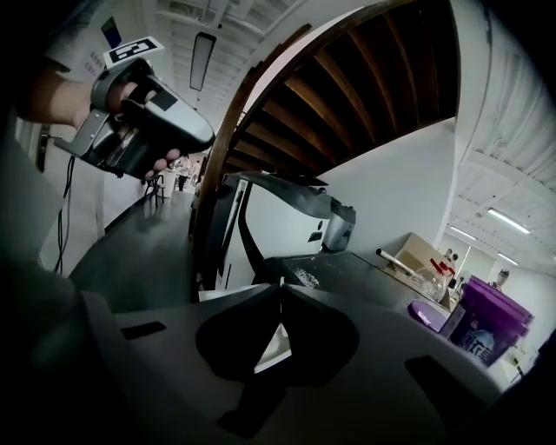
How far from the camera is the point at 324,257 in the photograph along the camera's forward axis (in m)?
0.435

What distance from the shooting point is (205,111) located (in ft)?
7.786

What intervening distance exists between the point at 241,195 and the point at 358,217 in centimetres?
134.8

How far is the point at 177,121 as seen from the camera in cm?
8.7

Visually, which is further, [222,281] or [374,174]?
[374,174]

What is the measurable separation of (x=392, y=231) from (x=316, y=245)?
1038mm

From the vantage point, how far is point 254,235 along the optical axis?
0.566m

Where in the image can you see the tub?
[488,334]

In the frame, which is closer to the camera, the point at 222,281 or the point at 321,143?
the point at 222,281

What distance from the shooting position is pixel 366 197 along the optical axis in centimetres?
134.3

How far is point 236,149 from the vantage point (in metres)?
1.283

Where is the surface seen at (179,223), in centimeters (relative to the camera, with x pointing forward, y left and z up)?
(189.9, 174.1, -5.4)

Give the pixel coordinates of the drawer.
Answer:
[220,295]

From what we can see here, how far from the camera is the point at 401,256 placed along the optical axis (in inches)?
34.53

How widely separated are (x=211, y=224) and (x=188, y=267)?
0.753 meters

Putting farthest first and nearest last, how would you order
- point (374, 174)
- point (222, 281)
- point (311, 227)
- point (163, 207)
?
point (163, 207)
point (374, 174)
point (222, 281)
point (311, 227)

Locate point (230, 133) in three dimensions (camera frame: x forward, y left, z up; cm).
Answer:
(120.3, 54.8, 93.8)

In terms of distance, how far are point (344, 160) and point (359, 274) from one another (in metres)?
1.581

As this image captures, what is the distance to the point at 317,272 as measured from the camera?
1.064 ft
